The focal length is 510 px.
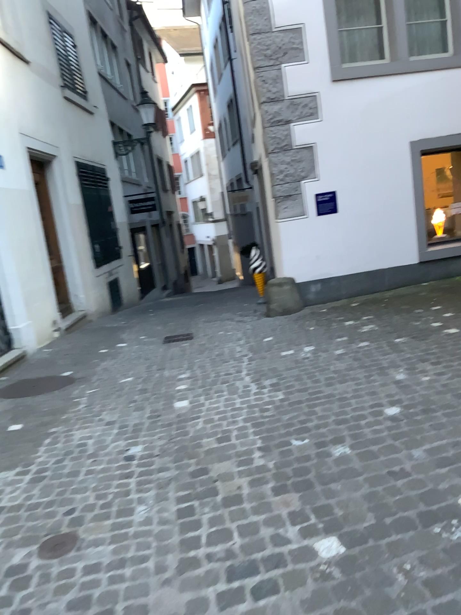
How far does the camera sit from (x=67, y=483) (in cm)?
272

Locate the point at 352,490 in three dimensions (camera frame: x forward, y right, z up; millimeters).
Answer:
(2191, 530, -811)

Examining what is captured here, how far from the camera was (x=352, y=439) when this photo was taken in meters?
2.65

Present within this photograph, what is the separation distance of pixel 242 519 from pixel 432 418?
1186mm

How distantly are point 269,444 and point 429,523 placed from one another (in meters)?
1.06

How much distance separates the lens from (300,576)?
5.72ft

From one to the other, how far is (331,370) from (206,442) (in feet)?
4.25

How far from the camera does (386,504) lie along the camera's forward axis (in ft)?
6.70

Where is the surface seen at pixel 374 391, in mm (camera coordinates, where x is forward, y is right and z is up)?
(3246, 922, -577)

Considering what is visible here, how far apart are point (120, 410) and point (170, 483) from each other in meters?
1.34

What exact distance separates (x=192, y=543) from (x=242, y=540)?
0.21 m

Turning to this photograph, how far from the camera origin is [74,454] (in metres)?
3.09

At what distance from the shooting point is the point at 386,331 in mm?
4633

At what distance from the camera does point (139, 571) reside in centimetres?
192

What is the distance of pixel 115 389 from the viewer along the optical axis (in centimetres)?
437

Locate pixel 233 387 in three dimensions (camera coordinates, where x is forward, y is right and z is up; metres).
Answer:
(3.93, 0.03, -0.66)

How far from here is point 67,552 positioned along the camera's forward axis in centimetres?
210
